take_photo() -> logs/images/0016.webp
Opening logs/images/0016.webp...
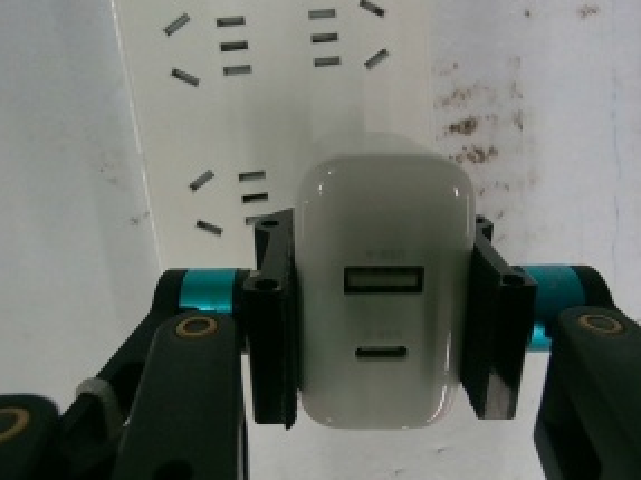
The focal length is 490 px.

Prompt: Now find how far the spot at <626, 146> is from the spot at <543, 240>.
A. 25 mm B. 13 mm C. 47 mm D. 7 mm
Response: C.

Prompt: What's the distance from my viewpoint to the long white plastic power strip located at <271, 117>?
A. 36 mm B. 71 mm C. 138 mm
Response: C.

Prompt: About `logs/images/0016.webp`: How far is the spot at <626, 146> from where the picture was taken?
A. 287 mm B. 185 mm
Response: B.

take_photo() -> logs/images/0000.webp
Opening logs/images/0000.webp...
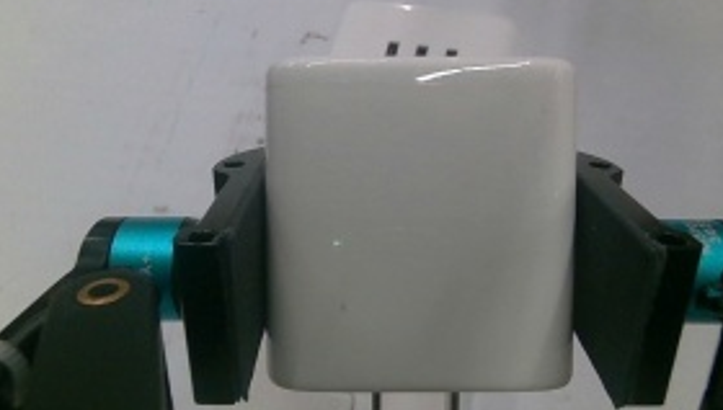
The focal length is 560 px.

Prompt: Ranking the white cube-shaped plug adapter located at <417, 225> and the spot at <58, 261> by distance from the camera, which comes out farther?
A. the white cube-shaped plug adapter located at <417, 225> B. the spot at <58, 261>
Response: B.

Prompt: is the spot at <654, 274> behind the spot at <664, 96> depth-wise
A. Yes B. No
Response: B.

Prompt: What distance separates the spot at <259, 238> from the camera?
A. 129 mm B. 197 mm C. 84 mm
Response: C.

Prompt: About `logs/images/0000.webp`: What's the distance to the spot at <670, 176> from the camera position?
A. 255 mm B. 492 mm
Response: A.

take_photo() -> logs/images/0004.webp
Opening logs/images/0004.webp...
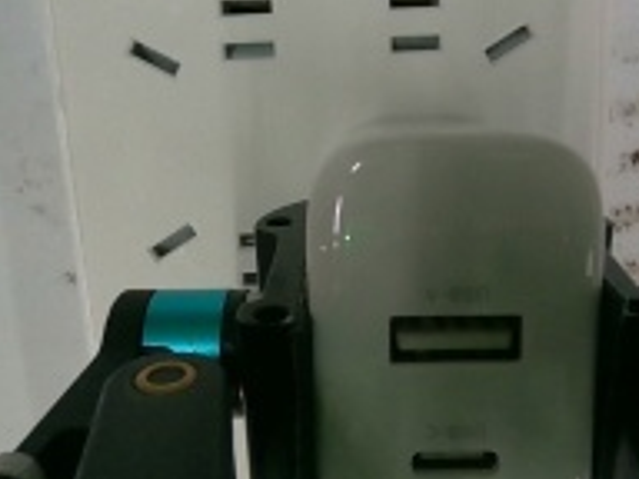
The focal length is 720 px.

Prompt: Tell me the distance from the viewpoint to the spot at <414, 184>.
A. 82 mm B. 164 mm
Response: A.

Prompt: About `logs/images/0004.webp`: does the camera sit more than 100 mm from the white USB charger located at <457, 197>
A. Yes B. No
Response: B.

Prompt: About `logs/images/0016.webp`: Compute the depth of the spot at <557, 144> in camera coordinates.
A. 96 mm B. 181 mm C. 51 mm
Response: B.

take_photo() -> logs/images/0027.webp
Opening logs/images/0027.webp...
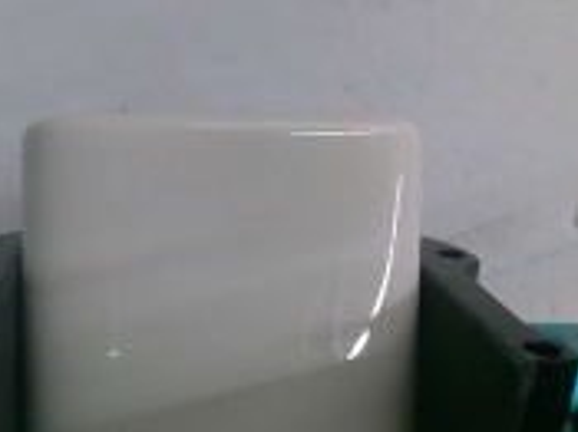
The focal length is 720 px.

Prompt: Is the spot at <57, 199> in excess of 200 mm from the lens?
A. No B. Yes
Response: A.

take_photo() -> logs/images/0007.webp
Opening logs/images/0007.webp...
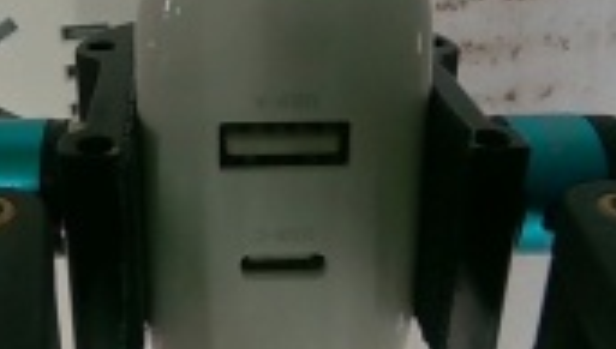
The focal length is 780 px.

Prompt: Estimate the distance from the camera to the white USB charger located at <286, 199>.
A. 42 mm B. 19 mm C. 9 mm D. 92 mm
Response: D.

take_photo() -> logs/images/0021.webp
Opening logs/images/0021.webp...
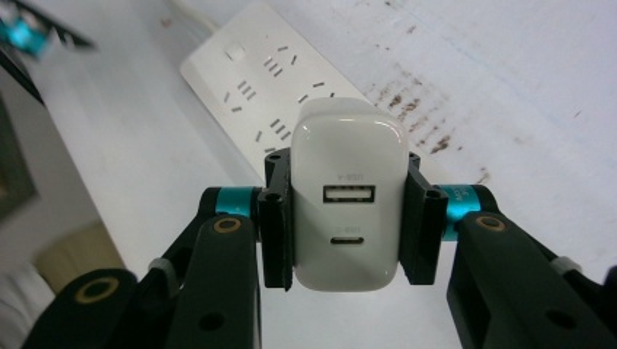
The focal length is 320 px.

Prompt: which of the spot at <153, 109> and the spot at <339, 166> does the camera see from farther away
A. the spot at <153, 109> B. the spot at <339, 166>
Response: A.

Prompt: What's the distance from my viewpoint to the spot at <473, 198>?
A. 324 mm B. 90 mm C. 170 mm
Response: B.

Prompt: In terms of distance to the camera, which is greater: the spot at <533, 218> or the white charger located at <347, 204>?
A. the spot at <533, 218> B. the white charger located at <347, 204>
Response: A.

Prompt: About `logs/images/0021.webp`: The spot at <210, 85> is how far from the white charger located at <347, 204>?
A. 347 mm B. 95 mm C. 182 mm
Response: C.

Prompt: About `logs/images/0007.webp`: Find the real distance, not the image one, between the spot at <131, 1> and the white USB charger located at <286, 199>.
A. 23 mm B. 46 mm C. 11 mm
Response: B.

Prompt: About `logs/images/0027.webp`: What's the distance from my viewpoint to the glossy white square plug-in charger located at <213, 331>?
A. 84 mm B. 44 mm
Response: A.

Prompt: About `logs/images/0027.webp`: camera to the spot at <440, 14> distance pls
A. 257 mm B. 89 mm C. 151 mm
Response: C.

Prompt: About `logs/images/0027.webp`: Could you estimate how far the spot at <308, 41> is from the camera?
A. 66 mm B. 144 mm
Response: B.

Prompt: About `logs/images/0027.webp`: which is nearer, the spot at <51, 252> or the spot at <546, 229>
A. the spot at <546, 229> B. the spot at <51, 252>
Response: B.

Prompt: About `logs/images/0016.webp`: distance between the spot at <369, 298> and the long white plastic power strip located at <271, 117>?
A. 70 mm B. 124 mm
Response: A.

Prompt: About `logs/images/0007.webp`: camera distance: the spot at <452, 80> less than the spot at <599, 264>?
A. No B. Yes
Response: A.

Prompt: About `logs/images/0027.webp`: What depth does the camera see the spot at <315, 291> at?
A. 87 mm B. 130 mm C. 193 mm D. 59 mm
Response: A.

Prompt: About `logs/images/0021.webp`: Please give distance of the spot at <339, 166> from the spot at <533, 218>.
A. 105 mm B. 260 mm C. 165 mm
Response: C.

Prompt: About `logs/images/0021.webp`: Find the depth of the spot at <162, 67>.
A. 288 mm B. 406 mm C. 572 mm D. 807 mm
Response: A.

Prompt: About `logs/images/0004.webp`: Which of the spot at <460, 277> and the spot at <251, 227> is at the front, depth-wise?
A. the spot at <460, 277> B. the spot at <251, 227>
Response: A.

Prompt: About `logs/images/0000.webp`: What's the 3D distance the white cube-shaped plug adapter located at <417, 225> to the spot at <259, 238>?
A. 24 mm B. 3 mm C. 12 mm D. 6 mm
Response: A.

